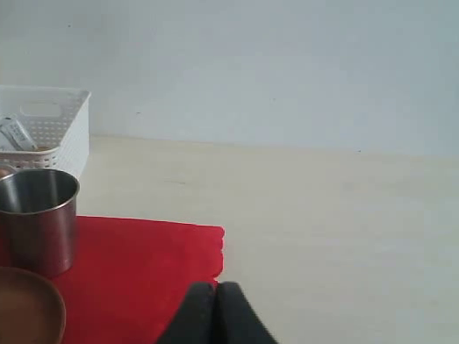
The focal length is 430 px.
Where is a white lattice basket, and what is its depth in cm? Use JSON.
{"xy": [52, 113], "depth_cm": 62.7}
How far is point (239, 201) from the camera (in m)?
0.549
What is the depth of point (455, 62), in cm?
61.0
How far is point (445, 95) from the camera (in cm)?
63.7
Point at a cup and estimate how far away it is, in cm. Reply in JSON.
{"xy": [32, 202], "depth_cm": 41.7}
